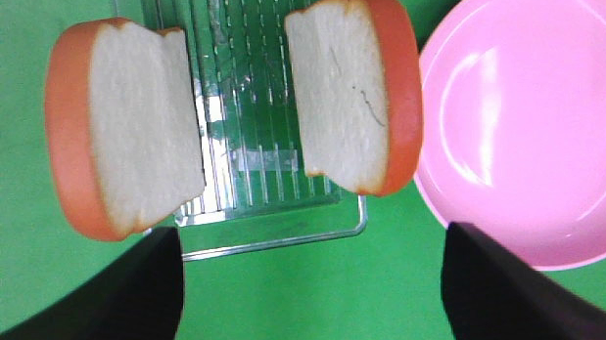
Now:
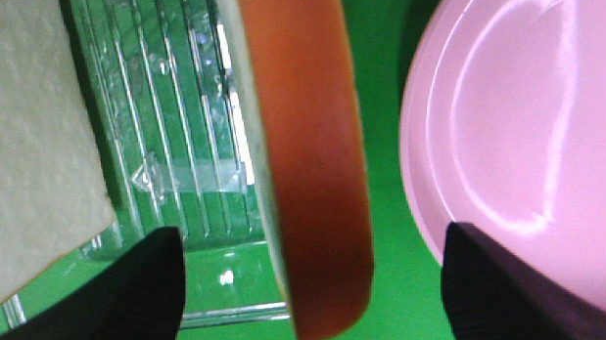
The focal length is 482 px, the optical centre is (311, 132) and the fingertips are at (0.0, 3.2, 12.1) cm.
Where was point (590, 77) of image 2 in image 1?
[508, 98]
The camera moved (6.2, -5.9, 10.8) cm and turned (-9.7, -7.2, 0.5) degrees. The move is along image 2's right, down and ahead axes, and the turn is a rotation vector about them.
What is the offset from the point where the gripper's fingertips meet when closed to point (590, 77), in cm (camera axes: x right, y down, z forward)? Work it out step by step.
In image 1: (508, 98)
Lens distortion: small
With the camera's turn undone = (508, 98) rotated by (9.7, 7.2, -0.5) degrees = (589, 7)
Shift in y = 7 - 77 = -70 px
Pixels from centre = 7 - 132 = -125 px
Depth = (focal length × move down - pixels from centre × move ahead) / shift = (482 × (-5.9) - (-125) × 10.8) / (-70) = (-2843.8 - (-1350)) / (-70) = -1493.8 / (-70) = 21.3 cm
Right of the camera = (x - centre x) × depth / focal length = (590 - 311) × 21.3 / 482 = 12.3 cm
Down from the camera = (y - centre y) × depth / focal length = (77 - 132) × 21.3 / 482 = -2.4 cm
Offset = (right, down, depth) - fingertips = (12.3, -2.4, 21.3) - (0.0, 3.2, 12.1) = (12.3, -5.6, 9.2) cm
If I closed now, would that point be between the fingertips? no
